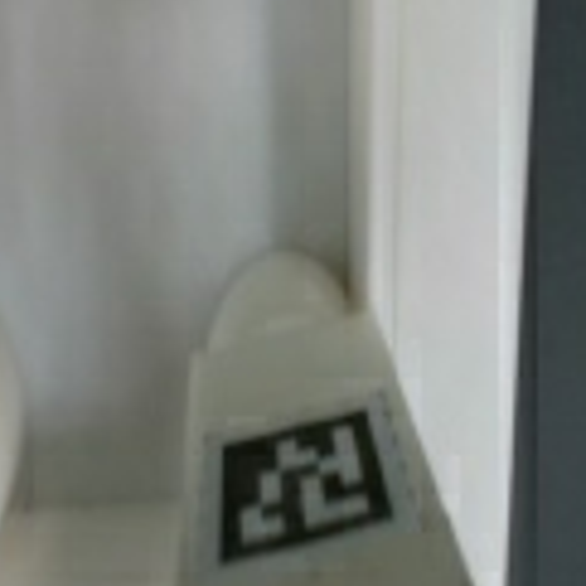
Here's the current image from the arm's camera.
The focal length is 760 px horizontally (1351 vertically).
The surface at <341, 404> or the surface at <41, 133>: which one is farther away from the camera?
=> surface at <41, 133>
From where the camera stands, is the surface at <171, 457> or the surface at <477, 283> closer?
=> surface at <477, 283>
Estimate depth: the surface at <389, 239>. Use metres.
=> 0.124
Can you tell how far the surface at <452, 171> is from the camera? Use metres.
=> 0.122
Give me the depth of the surface at <210, 336>. Use metres.
=> 0.150
How far is it from the surface at <341, 404> over to the surface at <389, 239>? Use metres.
=> 0.023
